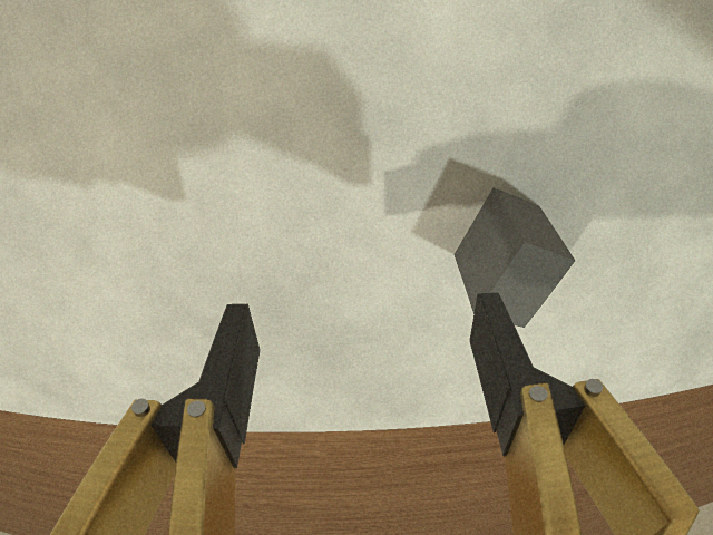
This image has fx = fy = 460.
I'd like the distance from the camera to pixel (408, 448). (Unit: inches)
81.2
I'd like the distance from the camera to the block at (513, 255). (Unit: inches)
6.2
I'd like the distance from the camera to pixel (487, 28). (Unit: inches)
5.6
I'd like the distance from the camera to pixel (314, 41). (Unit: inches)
5.7
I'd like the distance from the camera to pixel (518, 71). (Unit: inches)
6.0
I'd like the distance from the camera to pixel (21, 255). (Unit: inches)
7.6
